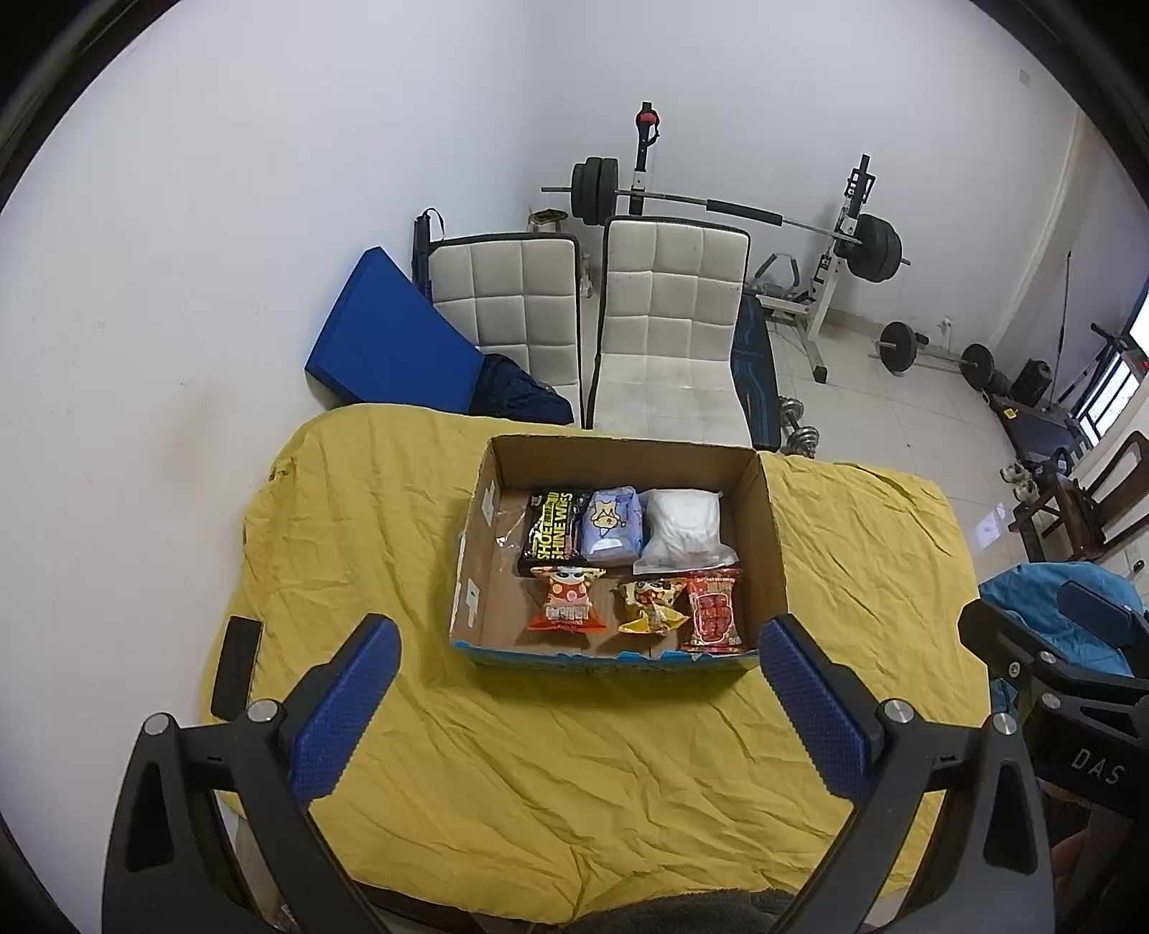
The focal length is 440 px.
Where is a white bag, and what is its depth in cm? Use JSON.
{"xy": [683, 529], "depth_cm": 50.0}
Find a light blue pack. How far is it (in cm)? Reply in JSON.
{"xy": [612, 523], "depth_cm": 54.2}
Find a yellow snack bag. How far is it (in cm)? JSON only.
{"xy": [650, 606], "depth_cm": 46.9}
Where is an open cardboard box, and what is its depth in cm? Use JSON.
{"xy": [773, 547], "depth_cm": 45.3}
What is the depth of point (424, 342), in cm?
87.3
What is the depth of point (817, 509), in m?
0.59
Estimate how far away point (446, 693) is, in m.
0.44
